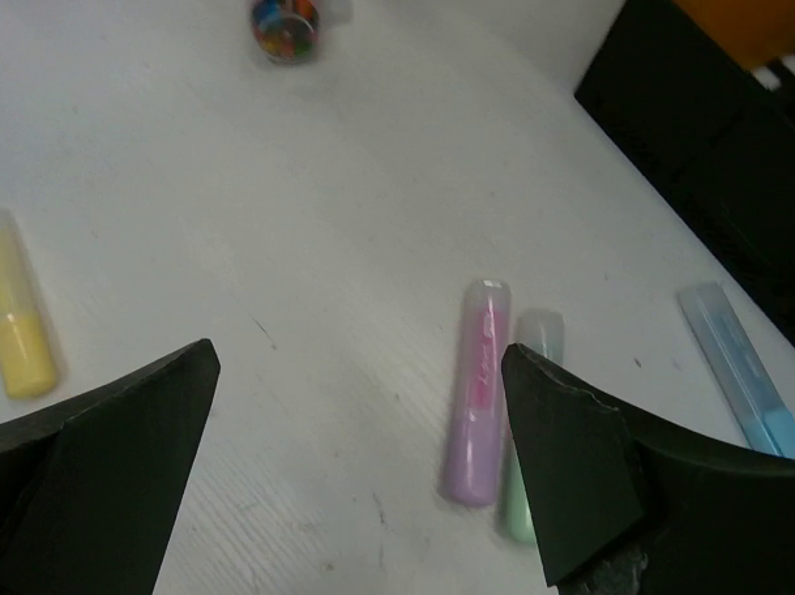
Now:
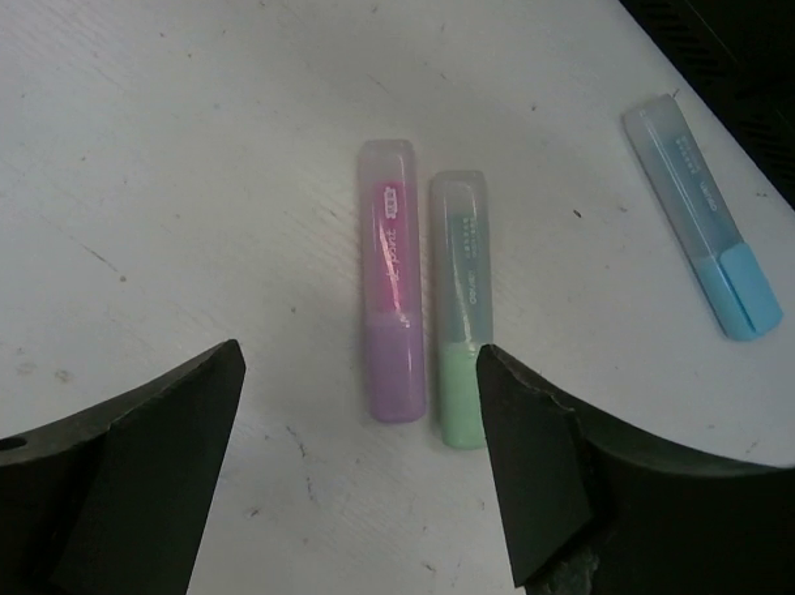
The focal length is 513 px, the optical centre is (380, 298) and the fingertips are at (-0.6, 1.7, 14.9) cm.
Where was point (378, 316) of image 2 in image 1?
[466, 411]
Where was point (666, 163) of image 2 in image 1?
[714, 334]
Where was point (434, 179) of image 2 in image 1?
[522, 316]
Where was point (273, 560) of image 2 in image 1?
out of view
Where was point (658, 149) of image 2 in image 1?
[707, 322]
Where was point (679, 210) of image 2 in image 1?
[726, 372]
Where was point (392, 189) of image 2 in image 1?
[491, 315]
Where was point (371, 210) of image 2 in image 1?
[472, 330]
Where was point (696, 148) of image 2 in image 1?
[740, 326]
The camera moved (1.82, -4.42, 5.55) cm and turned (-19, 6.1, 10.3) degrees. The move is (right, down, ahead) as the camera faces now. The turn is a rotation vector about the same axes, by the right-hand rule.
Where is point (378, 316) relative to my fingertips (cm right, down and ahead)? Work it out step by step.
Same point in image 1: (466, 411)
Lens distortion: small
Without the rotation = (466, 411) rotated by (19, -6.1, -10.3) degrees = (413, 227)
Disparity in y = 227 - 316 = -89 px
Pixels from centre = 227 - 298 = -71 px
Depth = (focal length · move down - pixels from centre · move ahead) / disparity = (513 · (-4.42) - (-71) · 5.55) / (-89) = (-2267.46 - (-394.05)) / (-89) = -1873.41 / (-89) = 21.0 cm
Right of the camera = (x - centre x) · depth / focal length = (378 - 380) · 21.0 / 513 = -0.1 cm
Down from the camera = (y - centre y) · depth / focal length = (316 - 298) · 21.0 / 513 = 0.7 cm
Offset = (right, down, depth) - fingertips = (-0.1, 0.7, 21.0) - (-0.6, 1.7, 14.9) = (0.5, -1.0, 6.1) cm
If I closed now, would that point be between the fingertips? no
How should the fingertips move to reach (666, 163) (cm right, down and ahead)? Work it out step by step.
Same point in image 1: (714, 334)
Lens distortion: small
Without the rotation = (714, 334) rotated by (19, -6.1, -10.3) degrees = (641, 108)
Disparity in y = 108 - 163 = -55 px
Pixels from centre = 108 - 298 = -190 px
Depth = (focal length · move down - pixels from centre · move ahead) / disparity = (513 · (-4.42) - (-190) · 5.55) / (-55) = (-2267.46 - (-1054.5)) / (-55) = -1212.96 / (-55) = 22.1 cm
Right of the camera = (x - centre x) · depth / focal length = (666 - 380) · 22.1 / 513 = 12.3 cm
Down from the camera = (y - centre y) · depth / focal length = (163 - 298) · 22.1 / 513 = -5.8 cm
Offset = (right, down, depth) - fingertips = (12.3, -5.8, 22.1) - (-0.6, 1.7, 14.9) = (12.9, -7.5, 7.2) cm
If I closed now, would that point be between the fingertips? no
